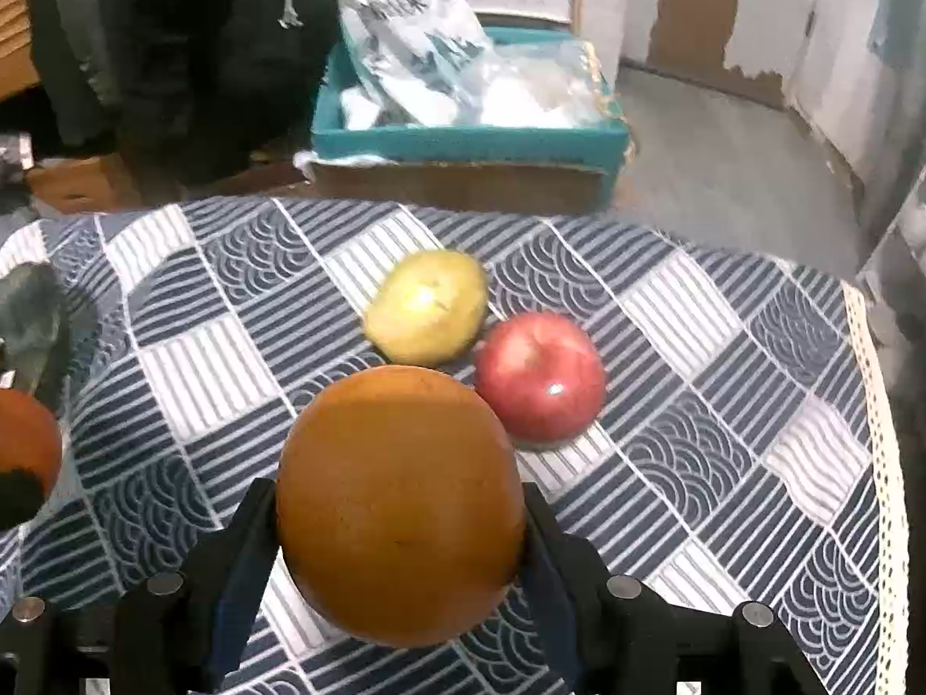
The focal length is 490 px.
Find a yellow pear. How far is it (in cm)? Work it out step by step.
Location: (423, 318)
Opposite edges: (383, 281), (476, 333)
Apparent size = √((476 - 383)² + (333 - 281)²) = 107 px
Real size ≈ 5.9 cm
Depth = focal length · real size / apparent size = 490 · 5.9 / 107 = 27.0 cm
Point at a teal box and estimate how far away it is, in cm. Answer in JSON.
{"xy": [598, 147], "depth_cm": 44.6}
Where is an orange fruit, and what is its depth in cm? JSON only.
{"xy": [397, 494], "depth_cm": 8.3}
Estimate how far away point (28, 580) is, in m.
0.216
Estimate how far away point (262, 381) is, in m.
0.300
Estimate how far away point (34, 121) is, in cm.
76.0
